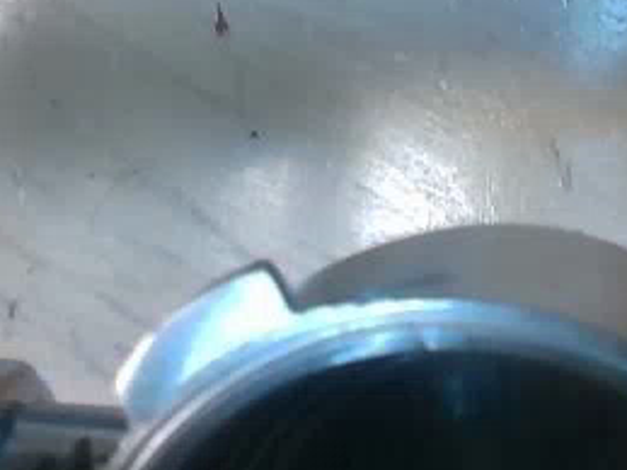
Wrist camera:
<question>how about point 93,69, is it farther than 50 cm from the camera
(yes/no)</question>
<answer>no</answer>
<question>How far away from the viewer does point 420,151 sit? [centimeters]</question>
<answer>approximately 29.5 cm</answer>
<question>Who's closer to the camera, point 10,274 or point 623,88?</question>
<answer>point 623,88</answer>
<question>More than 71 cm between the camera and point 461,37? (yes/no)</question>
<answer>no</answer>
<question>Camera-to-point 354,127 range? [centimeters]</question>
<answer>approximately 29.8 cm</answer>
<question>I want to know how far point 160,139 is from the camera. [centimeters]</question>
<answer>approximately 31.3 cm</answer>
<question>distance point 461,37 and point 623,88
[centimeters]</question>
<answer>approximately 3.3 cm</answer>
